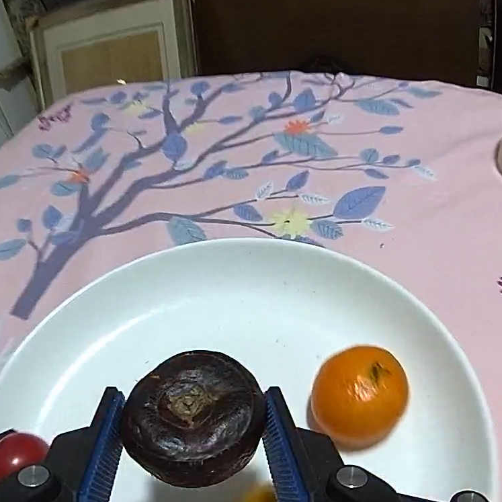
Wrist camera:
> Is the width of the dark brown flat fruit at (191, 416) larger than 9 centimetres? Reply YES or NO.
NO
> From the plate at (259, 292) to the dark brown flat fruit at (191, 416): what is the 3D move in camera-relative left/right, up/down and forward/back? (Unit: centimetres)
left by 3.8, down by 3.4, back by 13.1
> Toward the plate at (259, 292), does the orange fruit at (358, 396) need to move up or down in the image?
up
